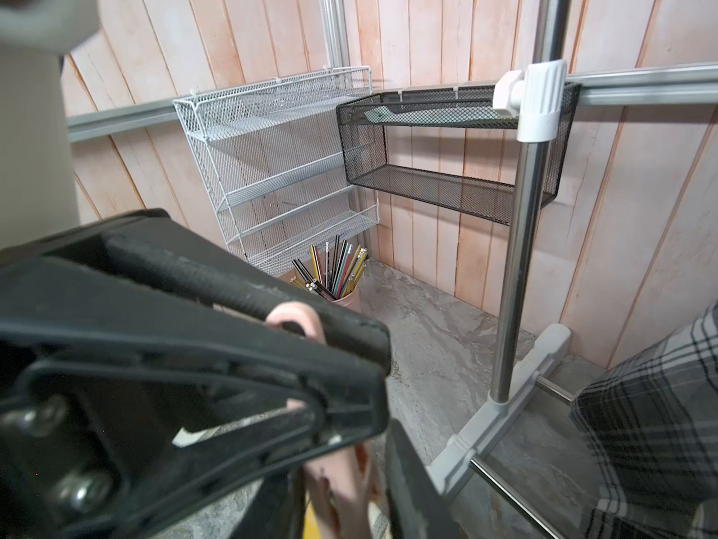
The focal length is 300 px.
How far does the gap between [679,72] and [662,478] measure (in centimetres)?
36.6

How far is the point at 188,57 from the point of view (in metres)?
0.51

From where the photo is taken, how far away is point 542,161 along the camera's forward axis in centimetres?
25.7

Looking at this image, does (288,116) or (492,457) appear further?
(288,116)

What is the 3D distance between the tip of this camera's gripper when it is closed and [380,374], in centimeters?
4.4

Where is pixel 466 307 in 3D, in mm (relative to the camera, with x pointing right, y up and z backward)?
(225, -75, -647)

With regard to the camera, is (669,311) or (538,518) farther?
(669,311)

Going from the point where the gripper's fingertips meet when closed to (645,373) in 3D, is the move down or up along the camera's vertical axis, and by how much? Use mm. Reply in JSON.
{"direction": "down", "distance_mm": 37}

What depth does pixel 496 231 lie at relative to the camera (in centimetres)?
58.0

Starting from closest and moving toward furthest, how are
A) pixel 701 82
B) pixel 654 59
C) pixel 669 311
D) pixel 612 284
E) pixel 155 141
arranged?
pixel 701 82, pixel 654 59, pixel 669 311, pixel 612 284, pixel 155 141

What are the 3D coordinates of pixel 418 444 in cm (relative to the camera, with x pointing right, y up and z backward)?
(8.2, -23.1, -43.2)

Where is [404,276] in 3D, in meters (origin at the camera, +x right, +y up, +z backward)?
(0.112, -0.017, -0.767)

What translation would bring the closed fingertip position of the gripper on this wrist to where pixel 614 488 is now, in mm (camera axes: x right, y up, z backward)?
(289, -180, -256)

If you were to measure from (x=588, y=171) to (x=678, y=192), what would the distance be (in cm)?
9.5

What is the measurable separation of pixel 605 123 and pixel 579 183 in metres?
0.08

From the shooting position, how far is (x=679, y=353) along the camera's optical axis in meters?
0.26

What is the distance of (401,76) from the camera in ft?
1.92

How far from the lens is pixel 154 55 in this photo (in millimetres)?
477

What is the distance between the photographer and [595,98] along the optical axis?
0.36m

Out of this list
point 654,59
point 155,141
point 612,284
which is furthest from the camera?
point 155,141

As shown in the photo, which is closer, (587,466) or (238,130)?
(587,466)

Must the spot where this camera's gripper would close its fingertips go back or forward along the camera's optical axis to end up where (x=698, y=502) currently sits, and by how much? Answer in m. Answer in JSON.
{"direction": "forward", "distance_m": 0.164}

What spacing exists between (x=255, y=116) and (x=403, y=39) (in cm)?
30.4

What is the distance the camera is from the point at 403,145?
0.63m

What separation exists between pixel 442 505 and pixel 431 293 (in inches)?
25.77

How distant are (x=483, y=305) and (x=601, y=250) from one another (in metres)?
0.24

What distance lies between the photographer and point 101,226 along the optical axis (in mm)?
72
